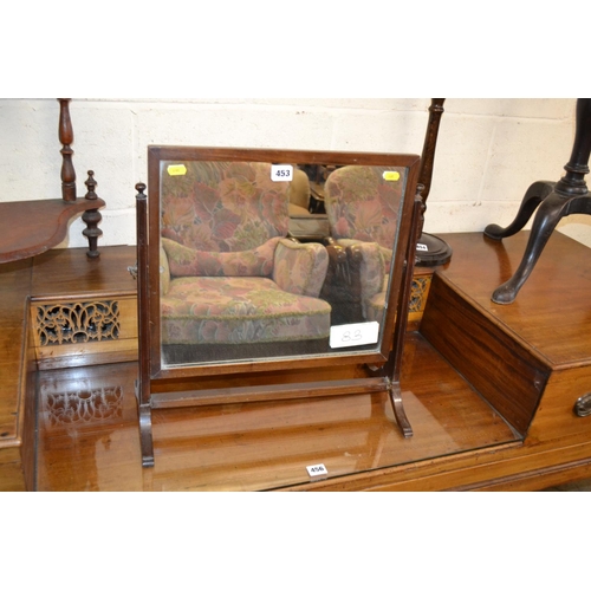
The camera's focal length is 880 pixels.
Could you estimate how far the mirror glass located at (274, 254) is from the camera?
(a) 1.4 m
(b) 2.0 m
a
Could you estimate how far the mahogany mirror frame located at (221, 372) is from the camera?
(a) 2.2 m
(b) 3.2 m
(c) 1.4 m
c
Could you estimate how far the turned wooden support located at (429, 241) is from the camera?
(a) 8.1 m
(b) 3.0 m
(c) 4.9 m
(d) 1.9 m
d
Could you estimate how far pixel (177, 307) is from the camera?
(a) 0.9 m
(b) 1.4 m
b
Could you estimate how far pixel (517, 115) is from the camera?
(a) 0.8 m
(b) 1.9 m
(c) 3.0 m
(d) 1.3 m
b
